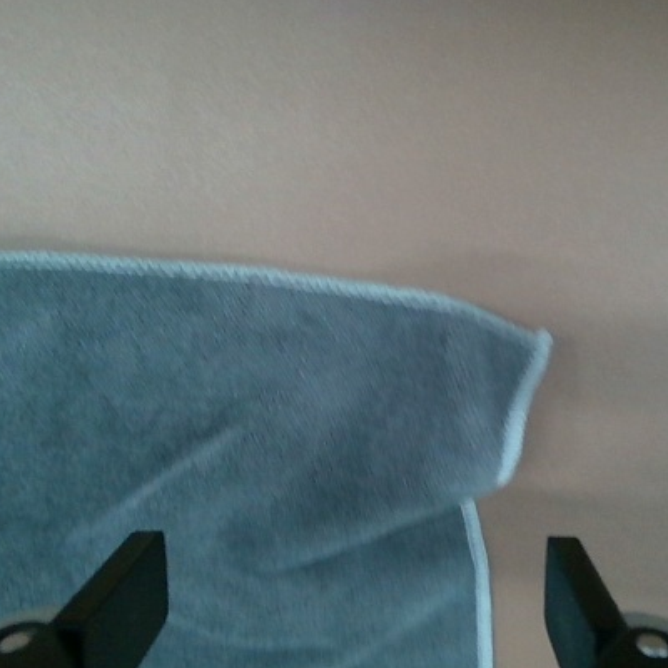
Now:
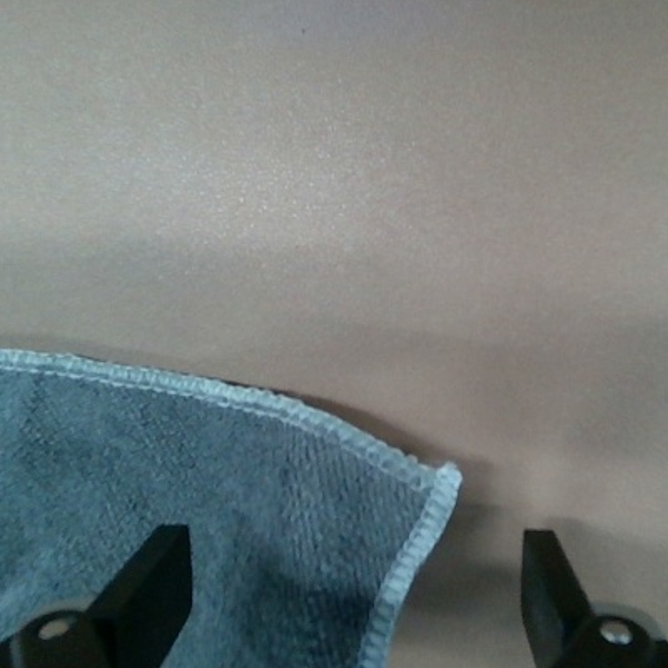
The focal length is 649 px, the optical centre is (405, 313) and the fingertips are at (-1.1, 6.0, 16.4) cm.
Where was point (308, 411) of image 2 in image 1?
[451, 301]
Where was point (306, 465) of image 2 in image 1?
[451, 338]
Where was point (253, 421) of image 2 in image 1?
[409, 310]
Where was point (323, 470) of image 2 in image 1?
[463, 340]
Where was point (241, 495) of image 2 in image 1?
[399, 360]
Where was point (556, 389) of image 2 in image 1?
[606, 292]
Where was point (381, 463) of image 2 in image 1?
[502, 332]
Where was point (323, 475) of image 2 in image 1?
[463, 344]
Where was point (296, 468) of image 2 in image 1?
[443, 340]
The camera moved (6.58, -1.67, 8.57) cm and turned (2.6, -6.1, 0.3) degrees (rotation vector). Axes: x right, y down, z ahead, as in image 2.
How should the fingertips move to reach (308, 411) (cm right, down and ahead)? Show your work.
Same point in image 1: (451, 301)
Lens distortion: small
With the camera's turn undone = (451, 301) rotated by (-2.6, 6.1, -0.3) degrees = (521, 330)
Disparity in x = 521 − 308 = 213 px
Pixels from centre = 521 − 405 = 116 px
Depth = (focal length × move right − pixels from centre × move ahead) ÷ disparity = (649 × 6.58 − 116 × 8.57) ÷ 213 = (4270.42 − 994.12) ÷ 213 = 3276.3 ÷ 213 = 15.4 cm
Right of the camera = (x − centre x) × depth ÷ focal length = (308 − 405) × 15.4 ÷ 649 = -2.3 cm
Down from the camera = (y − centre y) × depth ÷ focal length = (411 − 313) × 15.4 ÷ 649 = 2.3 cm
From the fingertips = (right, down, depth) − fingertips = (-2.3, 2.3, 15.4) − (-1.1, 6.0, 16.4) = (-1.2, -3.7, -1.0) cm
Between the fingers? no
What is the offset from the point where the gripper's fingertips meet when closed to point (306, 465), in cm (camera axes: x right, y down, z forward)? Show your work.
Same point in image 1: (451, 338)
Lens distortion: small
With the camera's turn undone = (451, 338) rotated by (-2.6, 6.1, -0.3) degrees = (522, 368)
Disparity in x = 522 − 306 = 216 px
Pixels from centre = 522 − 405 = 117 px
Depth = (focal length × move right − pixels from centre × move ahead) ÷ disparity = (649 × 6.58 − 117 × 8.57) ÷ 216 = (4270.42 − 1002.69) ÷ 216 = 3267.73 ÷ 216 = 15.1 cm
Right of the camera = (x − centre x) × depth ÷ focal length = (306 − 405) × 15.1 ÷ 649 = -2.3 cm
Down from the camera = (y − centre y) × depth ÷ focal length = (465 − 313) × 15.1 ÷ 649 = 3.5 cm
From the fingertips = (right, down, depth) − fingertips = (-2.3, 3.5, 15.1) − (-1.1, 6.0, 16.4) = (-1.2, -2.5, -1.3) cm
Between the fingers? no
